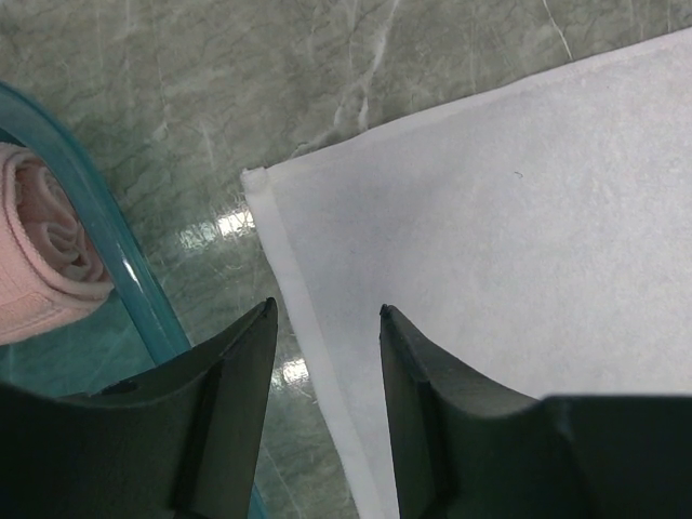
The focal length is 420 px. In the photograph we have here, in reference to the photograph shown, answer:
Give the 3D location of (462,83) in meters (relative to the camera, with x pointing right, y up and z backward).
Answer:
(0.073, 0.111, -0.263)

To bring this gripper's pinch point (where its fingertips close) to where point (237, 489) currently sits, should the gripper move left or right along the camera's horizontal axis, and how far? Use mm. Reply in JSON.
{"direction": "left", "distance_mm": 19}

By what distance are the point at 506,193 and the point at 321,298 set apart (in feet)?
0.455

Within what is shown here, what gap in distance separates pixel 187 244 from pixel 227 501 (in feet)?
0.652

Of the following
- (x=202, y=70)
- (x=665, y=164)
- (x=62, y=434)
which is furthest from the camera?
(x=665, y=164)

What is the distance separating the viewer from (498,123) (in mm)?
267

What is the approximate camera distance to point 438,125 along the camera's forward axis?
26.4 cm

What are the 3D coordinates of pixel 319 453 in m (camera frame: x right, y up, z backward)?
(-0.017, -0.133, -0.293)

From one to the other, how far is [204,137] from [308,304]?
0.121m

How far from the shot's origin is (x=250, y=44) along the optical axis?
249 mm

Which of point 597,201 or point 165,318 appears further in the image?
point 597,201

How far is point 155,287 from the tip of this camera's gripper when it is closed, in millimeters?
87

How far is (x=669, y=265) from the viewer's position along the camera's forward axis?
293 mm

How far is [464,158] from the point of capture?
26.9 cm

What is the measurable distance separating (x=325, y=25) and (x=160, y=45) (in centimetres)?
9.8

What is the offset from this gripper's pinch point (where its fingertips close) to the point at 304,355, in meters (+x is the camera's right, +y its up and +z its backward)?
(-0.021, -0.044, -0.131)

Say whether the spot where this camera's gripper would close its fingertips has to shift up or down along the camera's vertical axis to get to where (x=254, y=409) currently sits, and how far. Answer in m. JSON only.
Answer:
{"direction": "down", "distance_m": 0.023}

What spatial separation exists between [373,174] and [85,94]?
17.6cm

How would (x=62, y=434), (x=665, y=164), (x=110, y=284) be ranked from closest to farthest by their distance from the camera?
(x=62, y=434), (x=110, y=284), (x=665, y=164)

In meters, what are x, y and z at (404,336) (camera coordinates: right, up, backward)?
(0.016, -0.019, -0.111)

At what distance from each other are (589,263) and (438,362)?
244mm

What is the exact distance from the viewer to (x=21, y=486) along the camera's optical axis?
0.119 feet

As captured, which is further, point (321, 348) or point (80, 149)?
point (321, 348)

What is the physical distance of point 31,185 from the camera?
0.199 meters

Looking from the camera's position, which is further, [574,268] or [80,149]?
[574,268]

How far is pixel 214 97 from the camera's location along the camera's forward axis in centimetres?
25.1

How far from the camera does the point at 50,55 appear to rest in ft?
0.787
